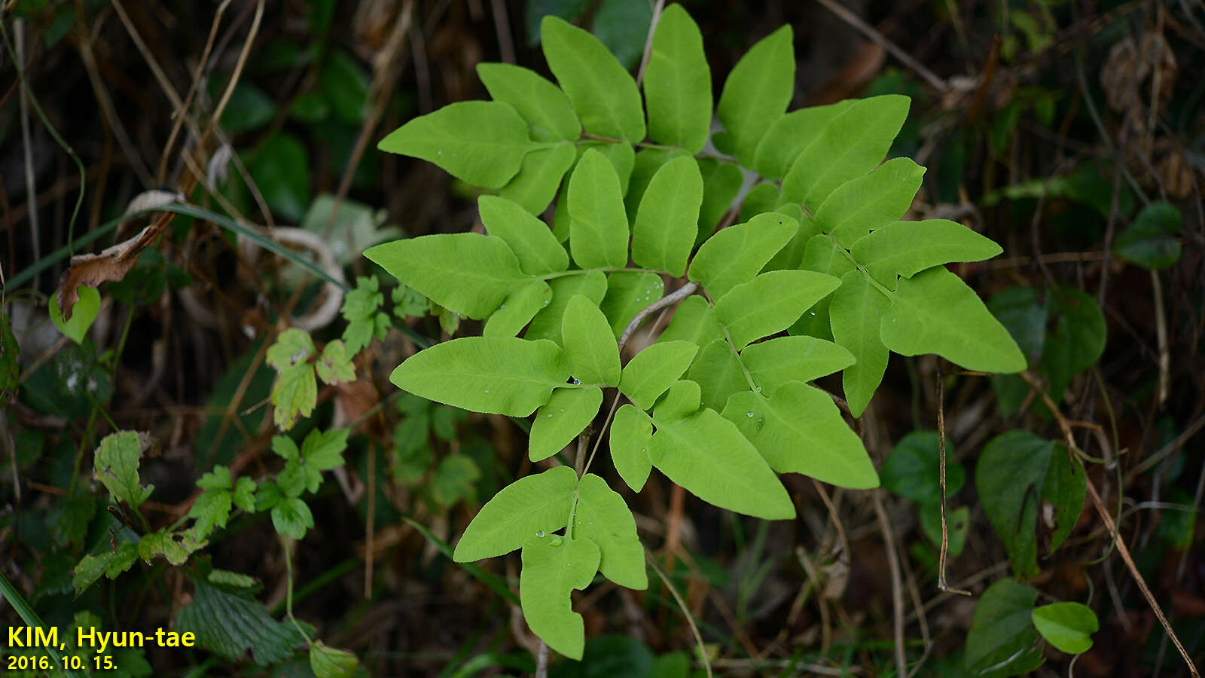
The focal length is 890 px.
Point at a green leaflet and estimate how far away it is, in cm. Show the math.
Location: (486, 374)
Edges: (389, 375), (568, 373)
Size in pixels = sqrt((568 - 389)^2 + (375 - 373)^2) = 179 px
Actual size: about 6.2 cm
Distance from the camera = focal length * actual size / size in pixels = 890 * 6.2 / 179 = 30.8 cm
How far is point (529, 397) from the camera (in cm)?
31.0
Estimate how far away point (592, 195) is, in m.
0.327
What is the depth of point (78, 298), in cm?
38.5
